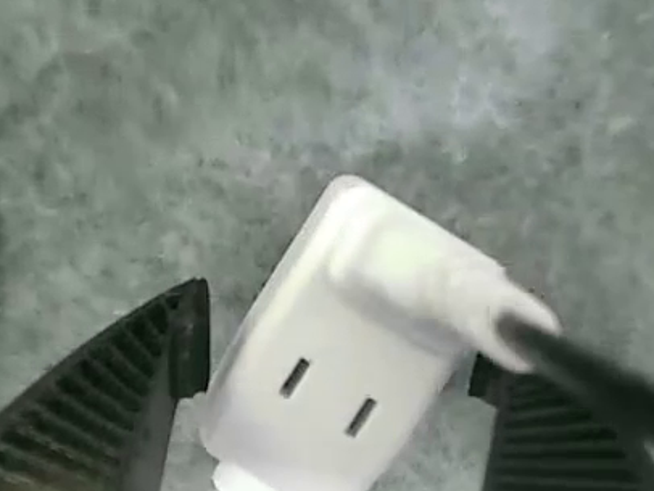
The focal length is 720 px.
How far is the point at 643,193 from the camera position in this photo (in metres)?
0.129

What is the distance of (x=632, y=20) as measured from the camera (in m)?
0.123

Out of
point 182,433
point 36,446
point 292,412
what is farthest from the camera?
point 182,433

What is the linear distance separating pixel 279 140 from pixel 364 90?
0.017 metres

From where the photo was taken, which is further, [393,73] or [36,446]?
[393,73]

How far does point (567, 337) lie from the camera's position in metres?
0.134

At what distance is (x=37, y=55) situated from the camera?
11.9cm

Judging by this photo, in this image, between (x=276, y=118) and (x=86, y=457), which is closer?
(x=86, y=457)

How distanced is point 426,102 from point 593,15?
0.031m

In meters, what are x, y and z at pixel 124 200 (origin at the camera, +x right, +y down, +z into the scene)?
(-0.035, -0.008, 0.125)

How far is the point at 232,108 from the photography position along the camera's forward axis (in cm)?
12.3

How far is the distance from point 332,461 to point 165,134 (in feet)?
0.198

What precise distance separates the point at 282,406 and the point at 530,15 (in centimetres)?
7.6

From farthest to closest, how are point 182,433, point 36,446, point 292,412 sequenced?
point 182,433, point 292,412, point 36,446

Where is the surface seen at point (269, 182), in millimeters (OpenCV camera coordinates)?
(-10, -11, 126)

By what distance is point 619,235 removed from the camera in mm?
130

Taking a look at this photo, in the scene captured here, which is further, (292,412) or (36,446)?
(292,412)

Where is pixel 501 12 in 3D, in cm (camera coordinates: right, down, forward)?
(2.9, -3.9, 12.2)

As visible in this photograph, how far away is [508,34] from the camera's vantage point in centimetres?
12.2

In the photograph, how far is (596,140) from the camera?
127mm

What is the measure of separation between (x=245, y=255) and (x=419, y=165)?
0.034 meters

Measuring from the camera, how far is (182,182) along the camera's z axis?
0.410 feet
